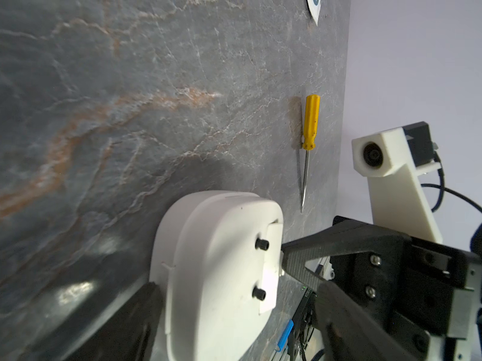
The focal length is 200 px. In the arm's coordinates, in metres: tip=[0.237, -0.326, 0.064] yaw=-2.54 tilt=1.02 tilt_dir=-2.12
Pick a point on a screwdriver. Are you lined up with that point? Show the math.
Screwdriver: at (312, 100)
Where the gripper would land if lowered straight down: (222, 286)
Error right in the image ≈ 0.208 m
Error up in the image ≈ 0.123 m
Image right, in the arm's axes = (cos(yaw), sin(yaw)) = (cos(-2.54), sin(-2.54)) = (-0.824, -0.566)
Image up, in the arm's axes = (-sin(yaw), cos(yaw)) = (0.566, -0.824)
Move = error right * image right + error up * image up = 0.208 * (-0.824, -0.566) + 0.123 * (0.566, -0.824) = (-0.102, -0.219) m
Goal = tip + move = (0.237, -0.326) + (-0.102, -0.219) = (0.135, -0.545) m
Length of the move = sqrt((-0.102)^2 + (-0.219)^2) = 0.242 m
Lined up (within 0.02 m)? 0.242 >= 0.02, so no
